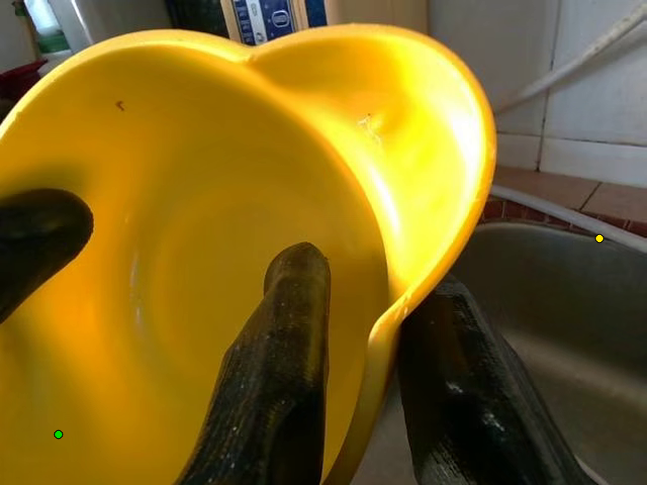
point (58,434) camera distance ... 12 centimeters.
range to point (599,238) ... 31 centimeters.
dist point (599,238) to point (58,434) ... 36 centimeters.
